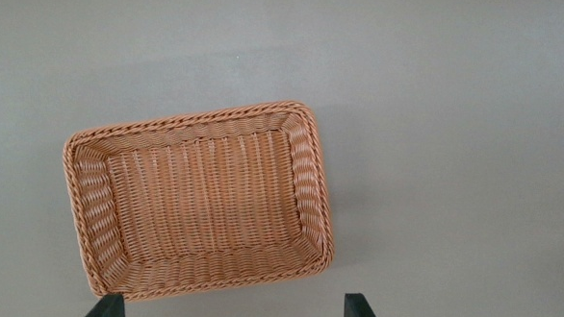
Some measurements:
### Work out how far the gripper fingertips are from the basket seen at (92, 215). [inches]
16.3

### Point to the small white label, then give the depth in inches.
Not in this picture

